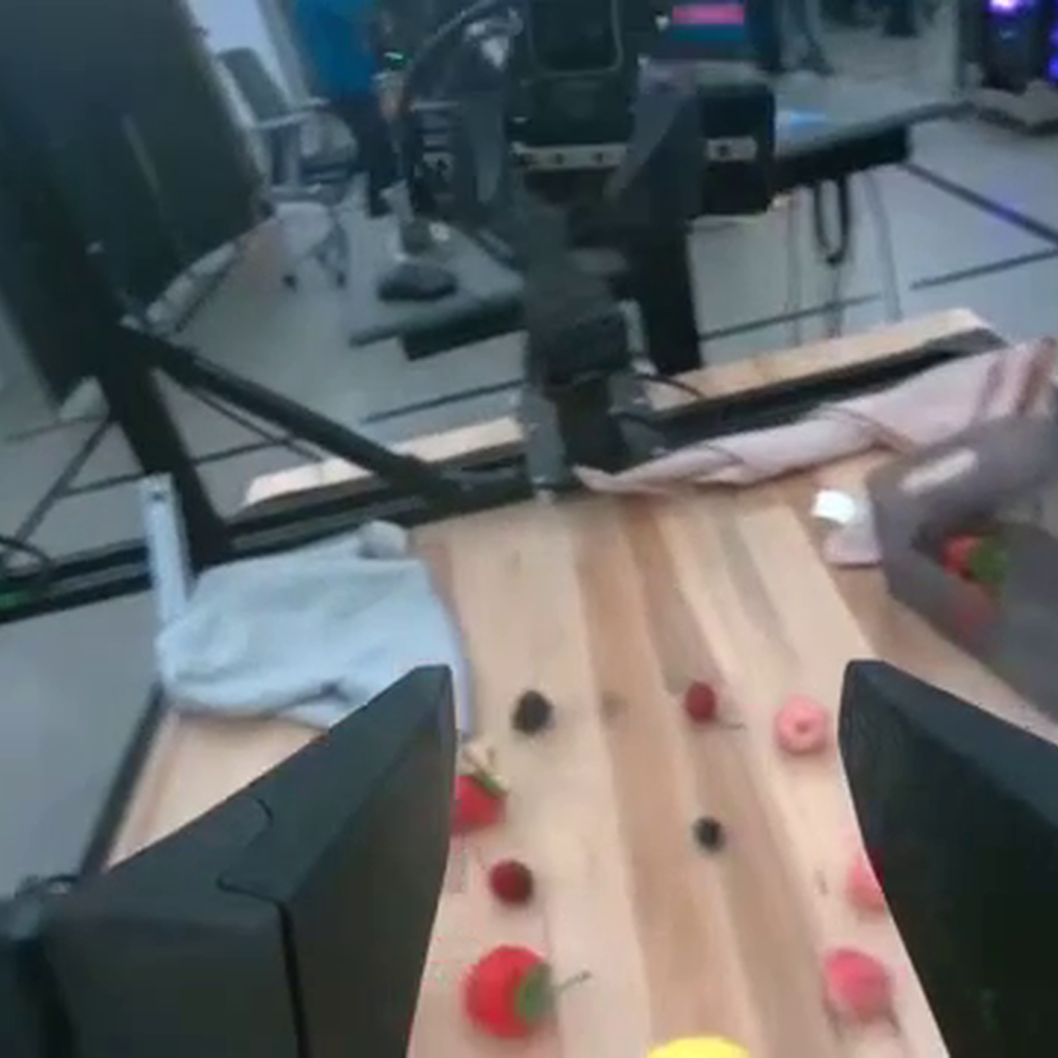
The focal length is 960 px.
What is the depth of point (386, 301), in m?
1.213
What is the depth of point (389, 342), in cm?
117.1
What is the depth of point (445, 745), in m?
0.096
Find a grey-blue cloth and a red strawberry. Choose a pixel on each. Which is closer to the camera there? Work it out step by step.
Grey-blue cloth: at (310, 621), depth: about 73.7 cm
Red strawberry: at (506, 983), depth: about 42.7 cm
Depths: 42.7 < 73.7
Closer to the camera: red strawberry
